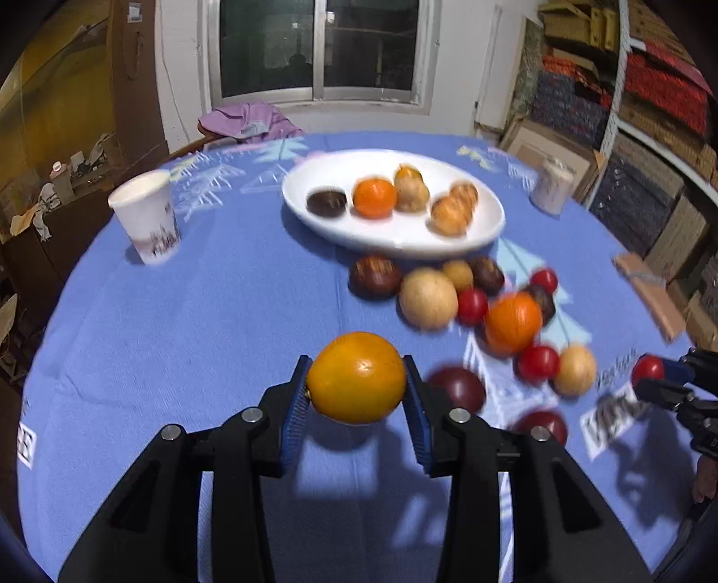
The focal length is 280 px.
A string stretched from the spot at pixel x=235, y=199 to the spot at pixel x=566, y=207 would measure 0.573 m.
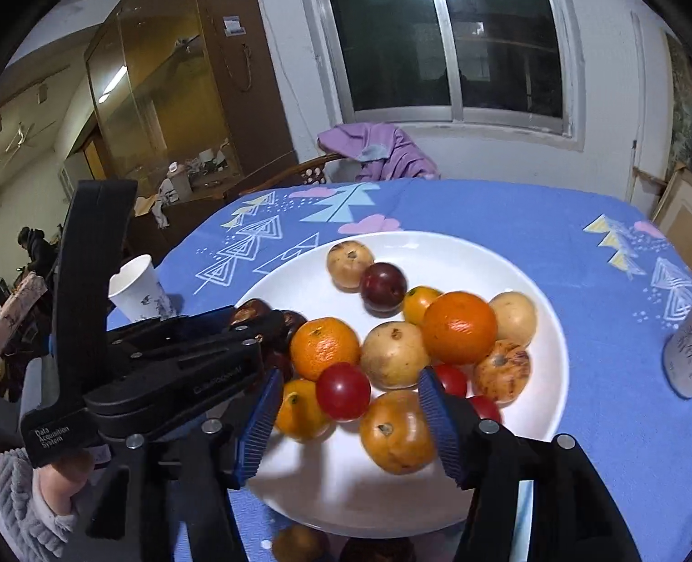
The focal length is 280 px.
A string stretched from the spot at pixel x=552, y=389 to the spot at pixel x=440, y=137 would measure 1.179 m.
